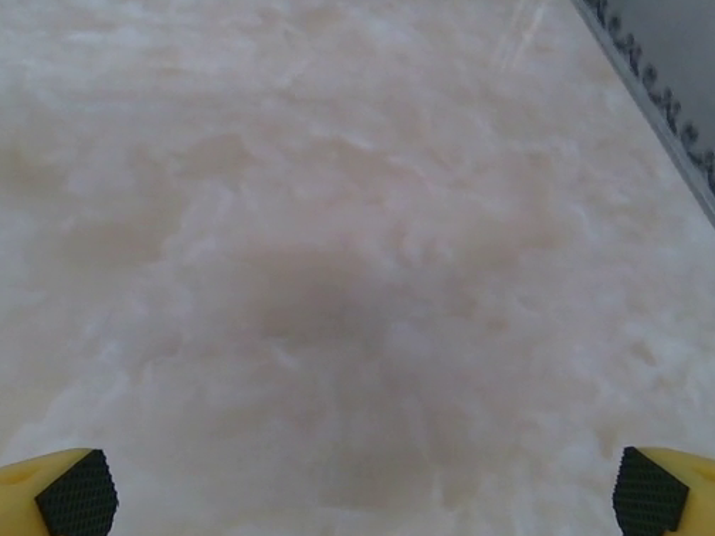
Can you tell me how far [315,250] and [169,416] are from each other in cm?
9.2

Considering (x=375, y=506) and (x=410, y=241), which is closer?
(x=375, y=506)

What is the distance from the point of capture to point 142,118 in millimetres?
270

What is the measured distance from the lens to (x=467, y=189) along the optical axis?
282 millimetres

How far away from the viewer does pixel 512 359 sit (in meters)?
0.24

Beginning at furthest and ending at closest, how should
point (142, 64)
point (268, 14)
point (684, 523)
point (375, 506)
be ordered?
point (268, 14) > point (142, 64) > point (375, 506) > point (684, 523)

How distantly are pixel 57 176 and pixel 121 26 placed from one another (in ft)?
0.35

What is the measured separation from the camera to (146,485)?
18.9 centimetres

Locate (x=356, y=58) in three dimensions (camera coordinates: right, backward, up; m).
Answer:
(0.000, -0.319, 0.120)

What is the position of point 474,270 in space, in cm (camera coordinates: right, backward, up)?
(5.4, -25.8, -0.1)

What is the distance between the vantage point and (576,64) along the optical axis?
353mm

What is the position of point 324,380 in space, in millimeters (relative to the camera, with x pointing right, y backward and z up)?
(-13, -218, -44)

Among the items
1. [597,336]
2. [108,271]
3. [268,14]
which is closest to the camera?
[108,271]

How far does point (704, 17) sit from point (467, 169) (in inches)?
8.64

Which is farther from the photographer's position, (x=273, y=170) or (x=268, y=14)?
(x=268, y=14)

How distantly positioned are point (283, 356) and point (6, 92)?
18.6cm

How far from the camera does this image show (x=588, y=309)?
0.842 ft

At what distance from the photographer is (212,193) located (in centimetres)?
25.4

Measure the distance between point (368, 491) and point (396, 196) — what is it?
137mm

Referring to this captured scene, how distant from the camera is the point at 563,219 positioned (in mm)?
283

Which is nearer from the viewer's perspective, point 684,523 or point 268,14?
point 684,523

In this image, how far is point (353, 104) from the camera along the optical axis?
0.983 feet
